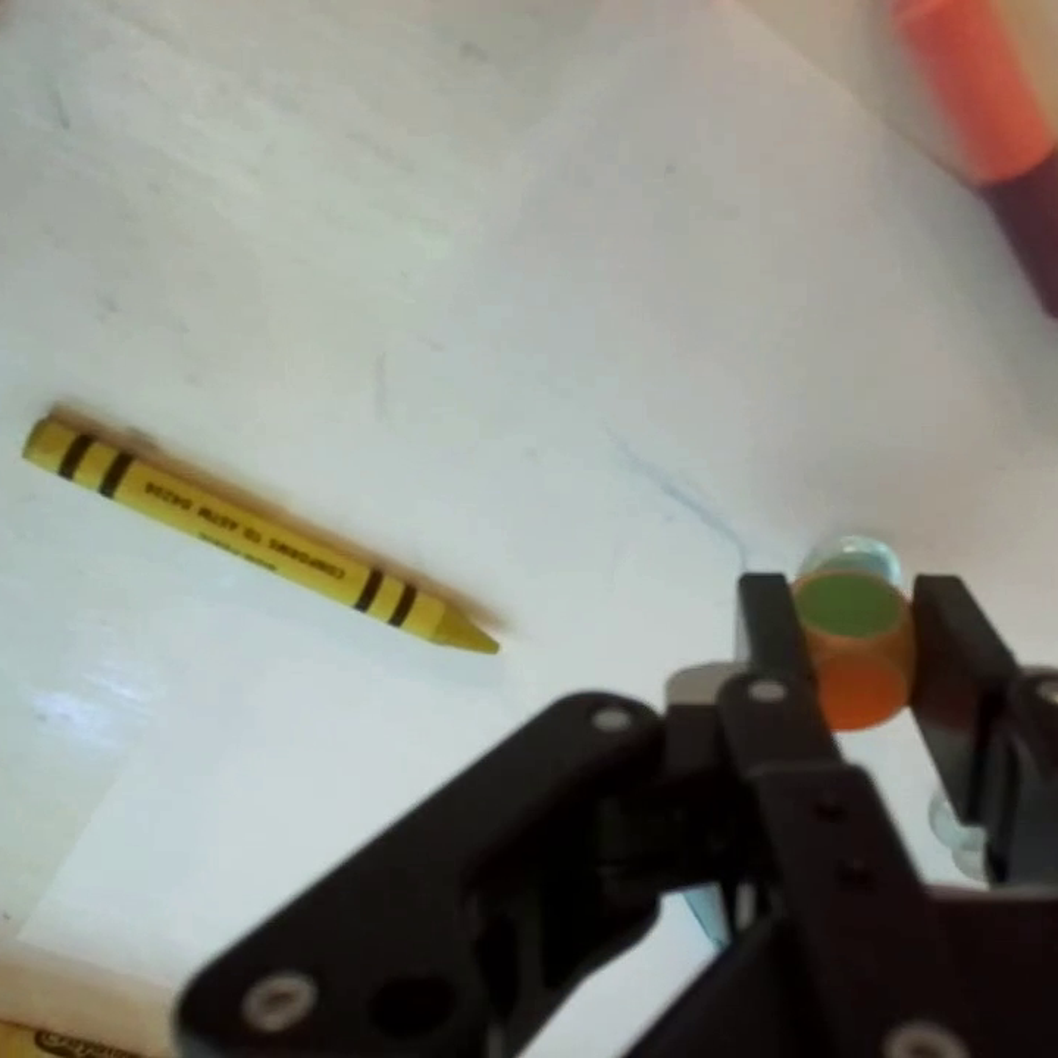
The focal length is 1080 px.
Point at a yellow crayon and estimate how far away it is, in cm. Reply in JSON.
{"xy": [71, 453], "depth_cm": 17.5}
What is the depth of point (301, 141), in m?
0.149
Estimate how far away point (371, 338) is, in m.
0.167
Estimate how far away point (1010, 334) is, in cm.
16.3
